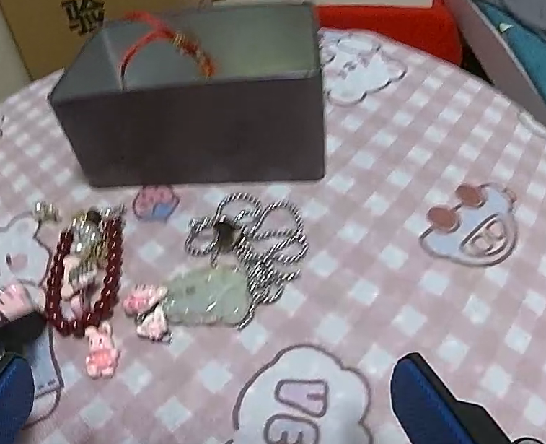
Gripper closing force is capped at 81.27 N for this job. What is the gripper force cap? 81.27 N
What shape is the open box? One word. Rectangular
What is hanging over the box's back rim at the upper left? It is a red cord with some beads on it.
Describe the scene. An open dark grey box stands on a pink and white checked cloth printed with cartoon pictures. In front of it lie some pieces of jewellery, including a dark red beaded bracelet, a pale green pendant and a silver-coloured twisted chain. Dark blue gripper tips show at the bottom corners.
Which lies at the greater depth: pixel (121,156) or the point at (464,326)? pixel (121,156)
